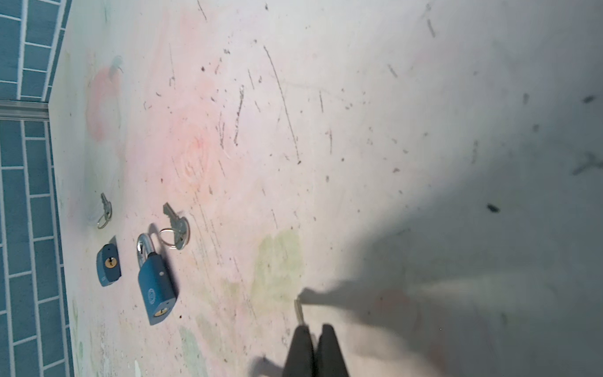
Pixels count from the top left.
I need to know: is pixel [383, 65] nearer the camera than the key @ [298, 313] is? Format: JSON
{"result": true}
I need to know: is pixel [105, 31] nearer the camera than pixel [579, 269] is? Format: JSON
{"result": false}
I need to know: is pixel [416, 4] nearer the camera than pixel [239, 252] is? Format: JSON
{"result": true}
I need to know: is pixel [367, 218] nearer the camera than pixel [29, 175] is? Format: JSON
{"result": true}
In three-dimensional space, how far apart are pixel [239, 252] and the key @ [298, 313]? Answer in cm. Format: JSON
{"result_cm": 4.8}
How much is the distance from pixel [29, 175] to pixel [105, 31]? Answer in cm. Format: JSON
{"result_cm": 57.2}
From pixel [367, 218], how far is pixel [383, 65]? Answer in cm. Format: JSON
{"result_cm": 4.7}
